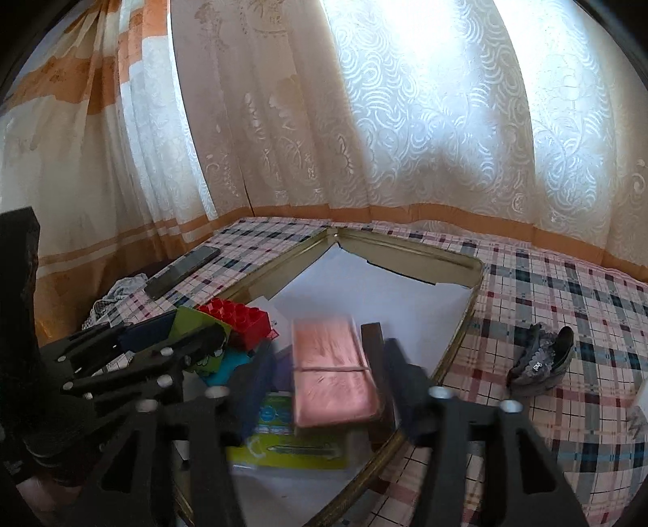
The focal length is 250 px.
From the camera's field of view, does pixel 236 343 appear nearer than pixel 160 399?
No

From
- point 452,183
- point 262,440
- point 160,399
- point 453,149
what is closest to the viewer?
point 160,399

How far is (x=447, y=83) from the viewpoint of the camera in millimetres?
233

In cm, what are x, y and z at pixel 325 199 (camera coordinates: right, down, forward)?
(-0.4, -15.3, 46.2)

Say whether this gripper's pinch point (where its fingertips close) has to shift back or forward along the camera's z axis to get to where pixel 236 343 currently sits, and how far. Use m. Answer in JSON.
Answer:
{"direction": "forward", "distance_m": 0.047}

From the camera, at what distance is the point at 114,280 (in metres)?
0.889

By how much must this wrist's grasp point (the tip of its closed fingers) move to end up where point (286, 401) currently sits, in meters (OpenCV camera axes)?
(-0.024, 0.033, 0.000)

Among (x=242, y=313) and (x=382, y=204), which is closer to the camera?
(x=242, y=313)

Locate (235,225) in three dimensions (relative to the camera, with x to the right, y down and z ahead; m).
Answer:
(-0.227, -0.134, 0.578)

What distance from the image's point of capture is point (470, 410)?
6.5cm

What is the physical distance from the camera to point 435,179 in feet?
1.125

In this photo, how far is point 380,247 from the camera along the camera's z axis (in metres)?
0.288

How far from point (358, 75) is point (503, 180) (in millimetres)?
251

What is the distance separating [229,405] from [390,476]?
0.380ft

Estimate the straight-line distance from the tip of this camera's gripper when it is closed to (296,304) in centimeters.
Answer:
13.8

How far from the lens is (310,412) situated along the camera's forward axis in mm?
108

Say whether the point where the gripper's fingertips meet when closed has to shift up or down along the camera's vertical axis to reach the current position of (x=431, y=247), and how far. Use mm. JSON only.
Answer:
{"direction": "up", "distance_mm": 69}

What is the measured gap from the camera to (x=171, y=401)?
0.248ft

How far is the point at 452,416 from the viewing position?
6.0 cm

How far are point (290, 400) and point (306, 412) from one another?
0.076 feet

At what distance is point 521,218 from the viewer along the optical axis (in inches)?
10.87

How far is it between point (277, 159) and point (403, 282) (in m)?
0.360

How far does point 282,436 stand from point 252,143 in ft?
1.705

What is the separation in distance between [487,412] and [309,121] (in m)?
0.441

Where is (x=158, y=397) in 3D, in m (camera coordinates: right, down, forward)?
(-0.064, 0.045, 0.071)

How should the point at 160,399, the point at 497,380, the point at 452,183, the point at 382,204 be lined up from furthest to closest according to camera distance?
1. the point at 382,204
2. the point at 452,183
3. the point at 497,380
4. the point at 160,399

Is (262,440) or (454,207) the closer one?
(262,440)
